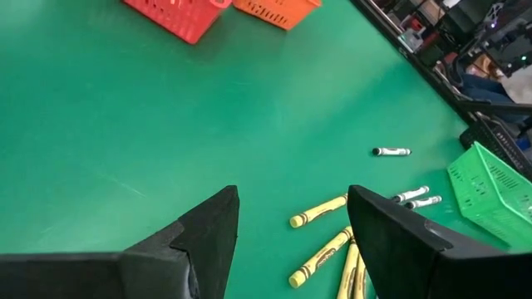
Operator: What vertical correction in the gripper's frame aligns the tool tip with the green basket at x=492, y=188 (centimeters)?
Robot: down 10.3 cm
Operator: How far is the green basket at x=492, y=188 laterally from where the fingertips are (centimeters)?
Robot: right 27.2 cm
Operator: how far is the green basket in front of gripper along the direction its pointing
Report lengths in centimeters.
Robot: approximately 20.5 cm
